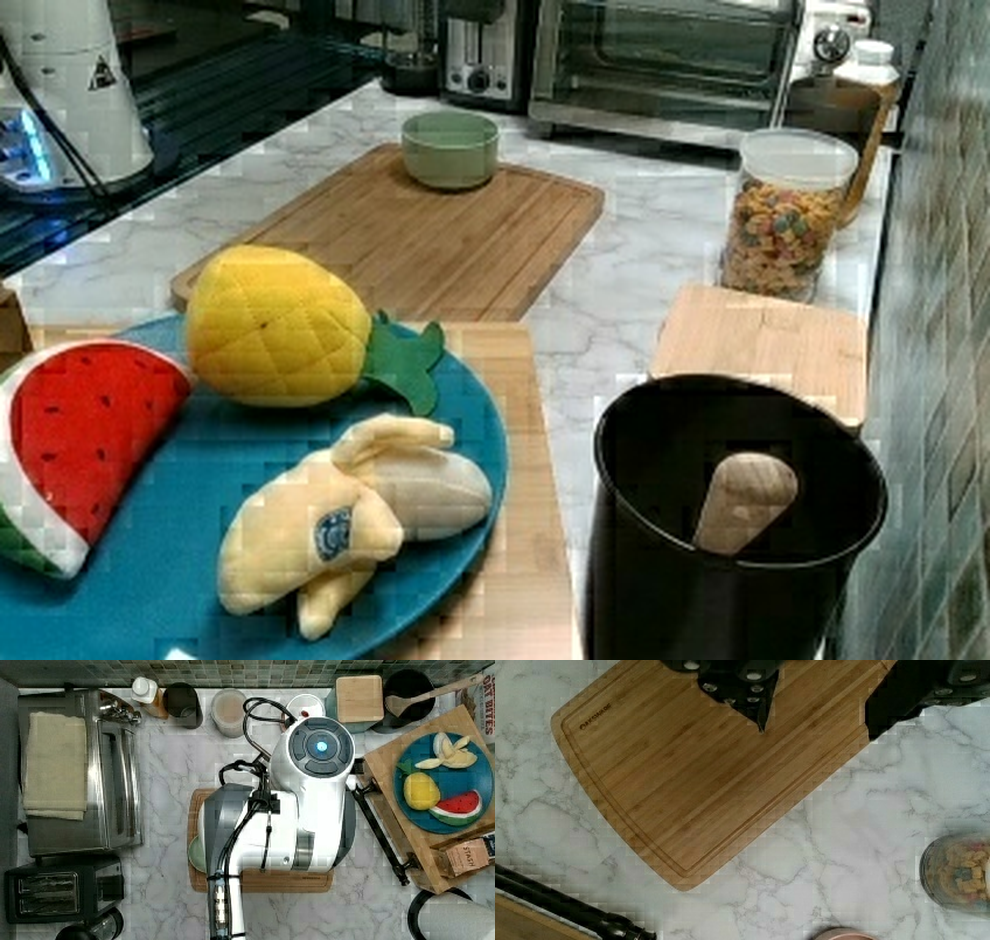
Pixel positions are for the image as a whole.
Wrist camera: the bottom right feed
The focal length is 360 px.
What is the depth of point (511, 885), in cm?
37.4
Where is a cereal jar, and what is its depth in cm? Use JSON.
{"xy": [958, 872], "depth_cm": 39.1}
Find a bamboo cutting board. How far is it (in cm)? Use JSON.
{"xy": [699, 783], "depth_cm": 46.4}
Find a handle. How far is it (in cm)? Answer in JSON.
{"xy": [565, 911], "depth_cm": 37.1}
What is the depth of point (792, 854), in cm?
46.7
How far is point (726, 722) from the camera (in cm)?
47.6
